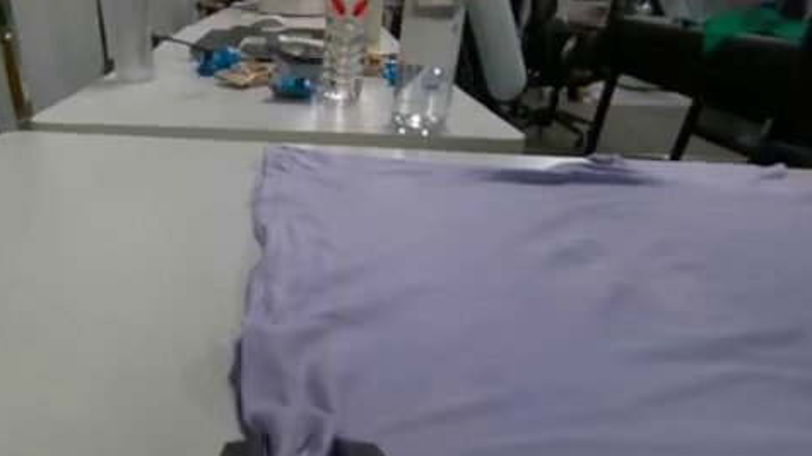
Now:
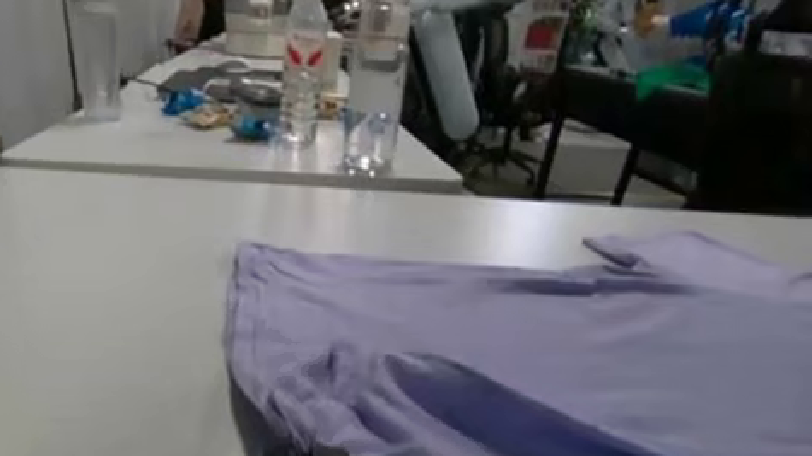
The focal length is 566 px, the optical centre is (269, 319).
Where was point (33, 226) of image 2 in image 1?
[64, 193]
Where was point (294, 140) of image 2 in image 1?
[338, 98]
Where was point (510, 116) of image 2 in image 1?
[557, 75]
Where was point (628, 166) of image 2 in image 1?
[687, 126]
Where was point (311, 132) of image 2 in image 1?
[356, 89]
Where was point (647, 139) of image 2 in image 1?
[712, 94]
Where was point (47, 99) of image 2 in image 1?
[77, 69]
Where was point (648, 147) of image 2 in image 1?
[713, 104]
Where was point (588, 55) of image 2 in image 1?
[644, 5]
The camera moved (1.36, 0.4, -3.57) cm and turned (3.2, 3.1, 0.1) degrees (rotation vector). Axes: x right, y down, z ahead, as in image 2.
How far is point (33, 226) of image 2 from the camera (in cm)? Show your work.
In image 1: (64, 193)
Lens distortion: small
With the camera's turn undone = (64, 193) rotated by (-3.2, -3.1, -0.1) degrees = (31, 224)
Shift in x = 31 - 33 = -2 px, too small to triangulate
Estimated depth ≈ 48.9 cm
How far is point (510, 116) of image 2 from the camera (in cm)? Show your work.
In image 1: (557, 75)
Lens distortion: small
With the camera's turn undone = (557, 75) rotated by (-3.2, -3.1, -0.1) degrees = (513, 117)
Shift in x = 513 - 510 = 3 px, too small to triangulate
Estimated depth ≈ 354.7 cm
